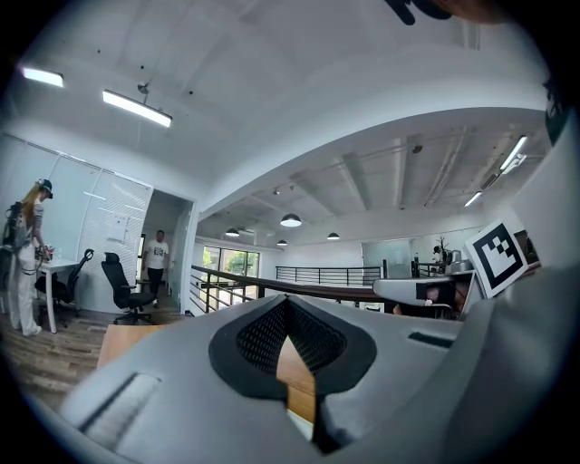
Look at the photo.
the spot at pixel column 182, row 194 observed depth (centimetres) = 238.7
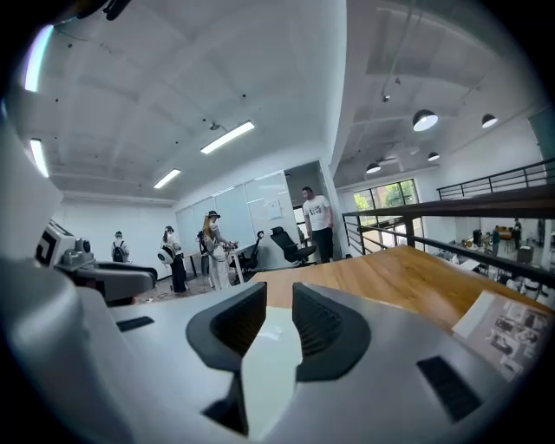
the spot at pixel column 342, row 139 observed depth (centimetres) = 172.0
